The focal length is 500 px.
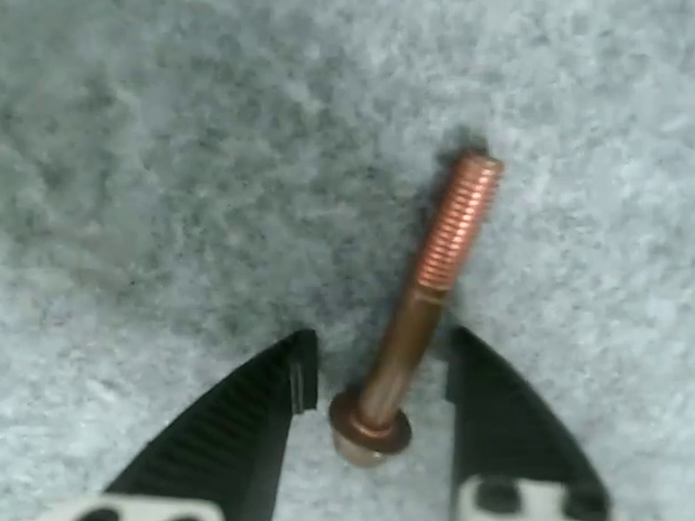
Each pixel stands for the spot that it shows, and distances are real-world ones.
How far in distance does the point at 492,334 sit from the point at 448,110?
0.185 feet

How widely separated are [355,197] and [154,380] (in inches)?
2.53

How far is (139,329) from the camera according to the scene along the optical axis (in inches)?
4.35

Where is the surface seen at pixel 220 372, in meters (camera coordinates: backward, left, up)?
(-0.119, 0.030, -0.026)

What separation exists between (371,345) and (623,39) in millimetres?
80

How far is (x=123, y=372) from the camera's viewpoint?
0.381 ft

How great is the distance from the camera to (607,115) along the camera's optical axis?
3.82 inches

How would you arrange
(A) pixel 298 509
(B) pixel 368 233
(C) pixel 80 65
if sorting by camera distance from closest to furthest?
(C) pixel 80 65
(B) pixel 368 233
(A) pixel 298 509

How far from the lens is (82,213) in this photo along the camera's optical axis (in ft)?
0.32

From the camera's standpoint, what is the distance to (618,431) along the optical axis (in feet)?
0.48

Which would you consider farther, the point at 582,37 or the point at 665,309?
the point at 665,309

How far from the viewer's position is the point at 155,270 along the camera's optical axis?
0.340ft

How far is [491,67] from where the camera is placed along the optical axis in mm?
90

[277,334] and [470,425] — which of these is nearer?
[470,425]

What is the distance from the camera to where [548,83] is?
0.09 m

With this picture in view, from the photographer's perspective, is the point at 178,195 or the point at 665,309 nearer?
the point at 178,195

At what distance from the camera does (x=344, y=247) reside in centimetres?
10.6

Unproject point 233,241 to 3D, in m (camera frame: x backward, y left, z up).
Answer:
(-0.102, 0.023, 0.004)

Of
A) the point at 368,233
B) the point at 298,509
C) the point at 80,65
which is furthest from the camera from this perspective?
the point at 298,509

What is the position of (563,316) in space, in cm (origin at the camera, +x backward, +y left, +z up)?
(-12.2, -5.2, -1.3)

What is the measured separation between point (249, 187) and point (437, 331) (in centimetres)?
5.6

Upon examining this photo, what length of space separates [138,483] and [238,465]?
0.63 inches

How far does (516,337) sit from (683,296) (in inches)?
1.61
